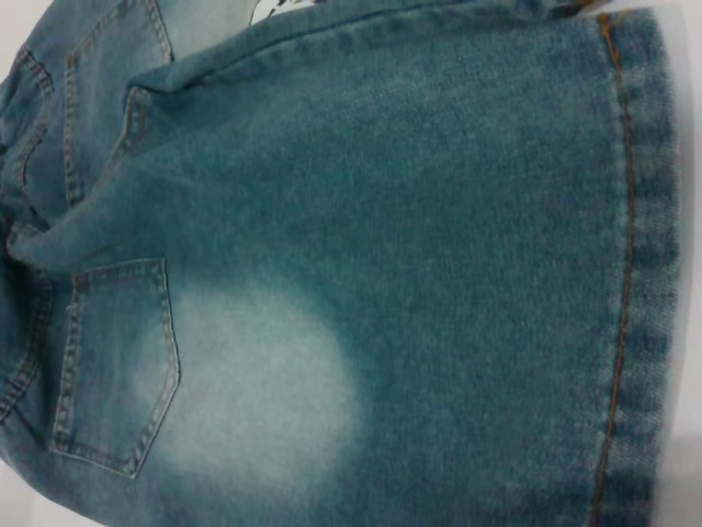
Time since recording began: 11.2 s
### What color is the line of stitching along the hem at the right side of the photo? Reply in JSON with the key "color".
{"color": "orange"}

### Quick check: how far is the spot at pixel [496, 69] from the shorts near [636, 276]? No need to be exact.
Taking depth into account, the spot at pixel [496, 69] and the shorts near [636, 276] are 8 cm apart.

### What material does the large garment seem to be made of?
It seems to be made of denim.

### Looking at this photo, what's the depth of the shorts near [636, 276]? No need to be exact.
Seen from the camera, the shorts near [636, 276] lies at a depth of 19 cm.

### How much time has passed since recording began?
11.2 seconds

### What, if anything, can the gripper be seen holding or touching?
No gripper is visible in the photo, so it can't be seen holding or touching anything.

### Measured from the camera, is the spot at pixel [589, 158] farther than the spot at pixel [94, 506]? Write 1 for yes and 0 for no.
0

